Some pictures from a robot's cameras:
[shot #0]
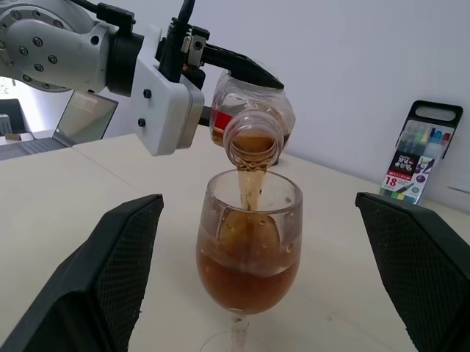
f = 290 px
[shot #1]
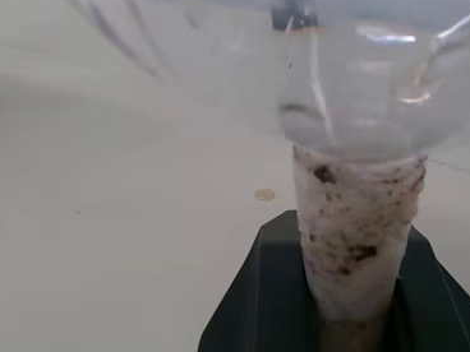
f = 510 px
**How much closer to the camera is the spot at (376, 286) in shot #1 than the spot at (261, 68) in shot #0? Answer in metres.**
0.144 m.

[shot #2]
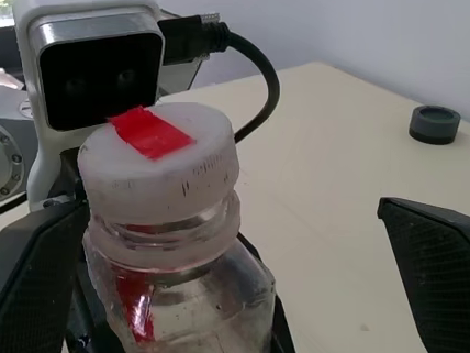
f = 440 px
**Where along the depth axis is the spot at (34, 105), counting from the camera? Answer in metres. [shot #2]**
Roughly 0.144 m.

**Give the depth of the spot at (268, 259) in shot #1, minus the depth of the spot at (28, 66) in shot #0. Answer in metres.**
-0.122 m.

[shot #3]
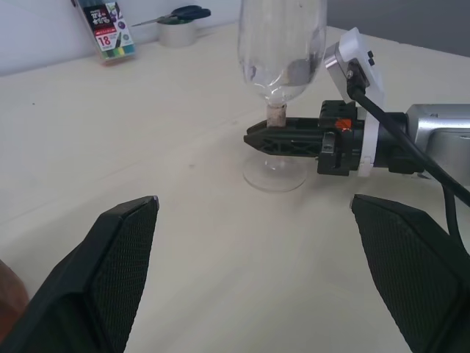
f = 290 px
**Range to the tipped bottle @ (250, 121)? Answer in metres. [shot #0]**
Roughly 0.164 m.

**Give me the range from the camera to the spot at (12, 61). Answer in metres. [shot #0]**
Roughly 0.191 m.

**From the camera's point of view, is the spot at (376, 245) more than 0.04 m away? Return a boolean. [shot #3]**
True

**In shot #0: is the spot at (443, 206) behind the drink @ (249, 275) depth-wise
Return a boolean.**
True

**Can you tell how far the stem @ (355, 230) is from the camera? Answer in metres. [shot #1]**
Roughly 0.057 m.

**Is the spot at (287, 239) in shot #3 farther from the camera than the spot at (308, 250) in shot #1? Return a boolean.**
True

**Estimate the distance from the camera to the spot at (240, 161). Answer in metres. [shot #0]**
Roughly 0.172 m.

